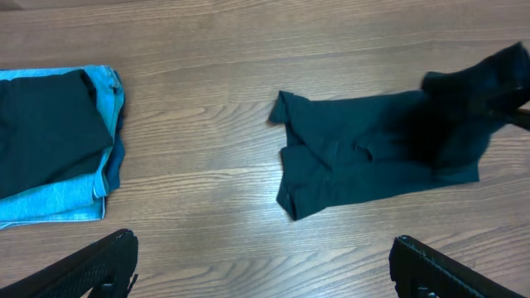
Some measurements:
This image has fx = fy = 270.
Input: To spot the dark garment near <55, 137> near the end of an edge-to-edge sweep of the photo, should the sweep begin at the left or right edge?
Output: right
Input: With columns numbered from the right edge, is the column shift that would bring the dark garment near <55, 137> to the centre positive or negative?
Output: negative
